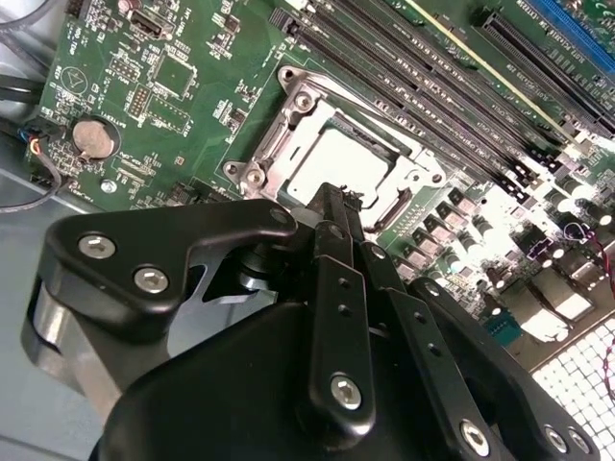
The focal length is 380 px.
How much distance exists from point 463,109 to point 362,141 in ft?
0.166

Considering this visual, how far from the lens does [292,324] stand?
3.28 inches

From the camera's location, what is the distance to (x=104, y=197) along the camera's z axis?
0.694ft

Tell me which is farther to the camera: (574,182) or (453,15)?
(574,182)

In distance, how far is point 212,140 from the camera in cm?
19.5

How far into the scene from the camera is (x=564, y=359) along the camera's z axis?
214 mm

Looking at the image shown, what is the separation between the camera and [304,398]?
2.45 inches

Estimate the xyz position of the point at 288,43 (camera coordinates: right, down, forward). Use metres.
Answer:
(-0.008, -0.084, 0.172)

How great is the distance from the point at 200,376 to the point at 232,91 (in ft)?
0.496

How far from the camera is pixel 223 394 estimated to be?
62 millimetres

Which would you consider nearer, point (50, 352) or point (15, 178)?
point (50, 352)

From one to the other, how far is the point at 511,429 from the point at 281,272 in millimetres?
68

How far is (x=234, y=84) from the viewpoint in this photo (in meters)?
0.181

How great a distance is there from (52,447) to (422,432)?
0.123m

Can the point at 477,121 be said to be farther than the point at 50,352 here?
Yes

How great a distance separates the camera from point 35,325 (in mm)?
76

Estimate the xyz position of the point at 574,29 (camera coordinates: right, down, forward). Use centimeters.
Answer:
(11.4, -8.5, 16.0)

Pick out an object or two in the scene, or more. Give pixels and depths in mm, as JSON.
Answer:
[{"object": "chip", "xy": [339, 162], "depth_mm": 192}]
